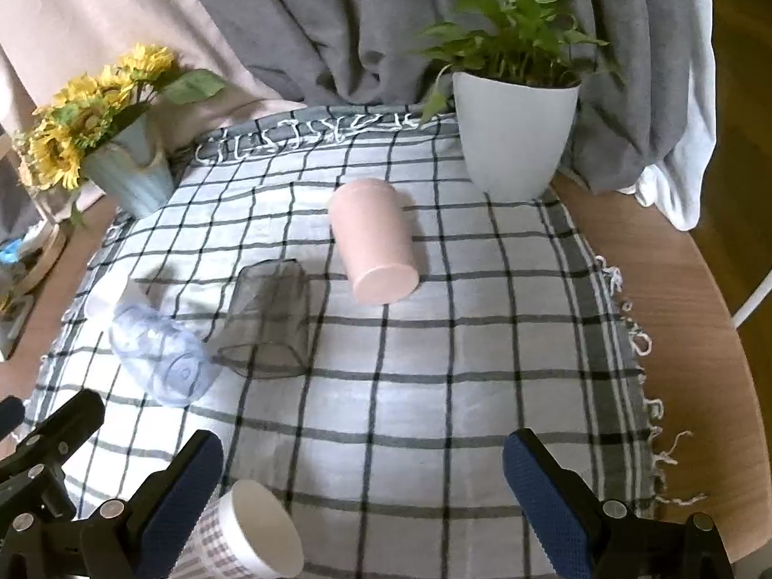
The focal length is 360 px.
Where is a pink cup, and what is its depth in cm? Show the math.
Location: (368, 223)
Opposite edges: (340, 252), (408, 229)
Size in pixels = √((408 - 340)² + (252 - 229)²) = 72 px
Physical size ≈ 6.3 cm
Depth = focal length × physical size / size in pixels = 360 × 6.3 / 72 = 31.5 cm
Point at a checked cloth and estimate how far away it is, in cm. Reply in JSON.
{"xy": [378, 448], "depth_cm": 26.1}
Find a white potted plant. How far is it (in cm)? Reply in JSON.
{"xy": [515, 74], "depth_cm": 28.5}
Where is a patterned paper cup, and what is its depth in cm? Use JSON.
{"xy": [244, 541], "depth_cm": 17.3}
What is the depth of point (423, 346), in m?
0.300
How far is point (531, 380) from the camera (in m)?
0.267
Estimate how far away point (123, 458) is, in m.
0.283
